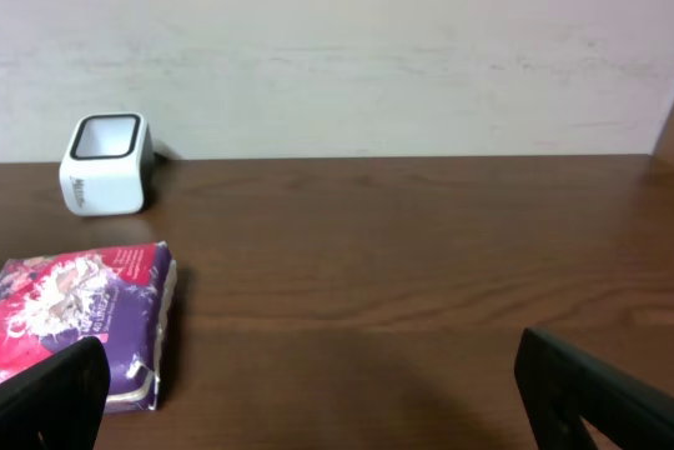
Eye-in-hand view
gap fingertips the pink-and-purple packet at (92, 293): 222 mm
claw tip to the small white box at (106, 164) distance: 427 mm
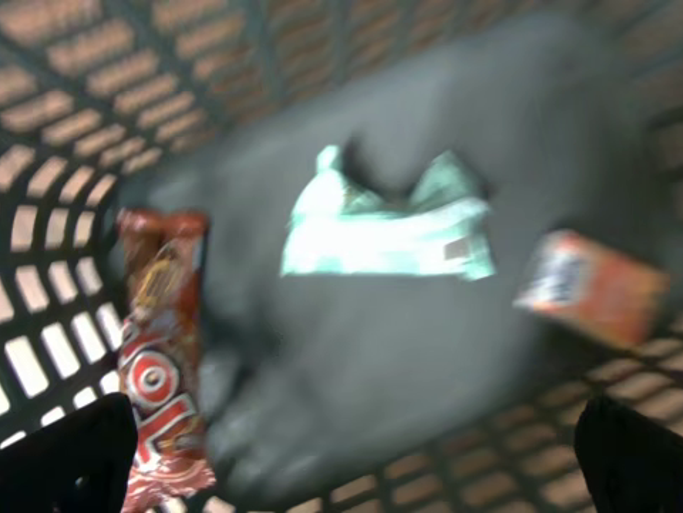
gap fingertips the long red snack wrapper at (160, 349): 184 mm
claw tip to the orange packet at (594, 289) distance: 238 mm
